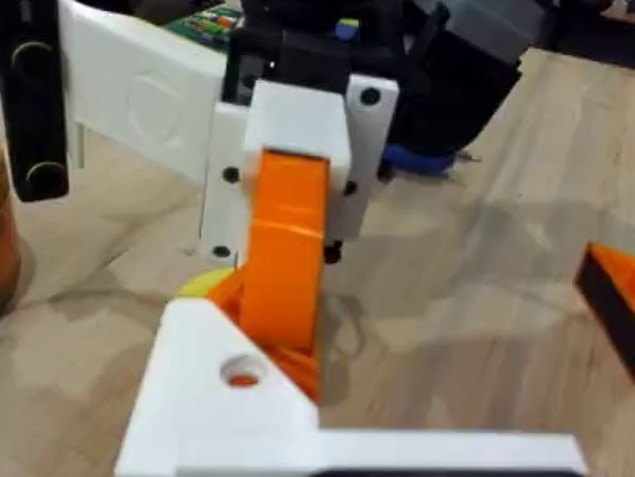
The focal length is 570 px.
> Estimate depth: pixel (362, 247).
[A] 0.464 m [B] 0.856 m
A
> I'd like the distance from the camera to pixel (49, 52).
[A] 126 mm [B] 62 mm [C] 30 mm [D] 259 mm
D
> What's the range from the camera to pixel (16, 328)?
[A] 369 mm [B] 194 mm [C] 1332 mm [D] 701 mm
A
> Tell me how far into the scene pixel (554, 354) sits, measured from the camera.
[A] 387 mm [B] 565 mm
A
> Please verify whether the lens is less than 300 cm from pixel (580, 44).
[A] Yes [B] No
A
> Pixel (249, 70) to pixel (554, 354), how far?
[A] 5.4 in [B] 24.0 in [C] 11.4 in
C
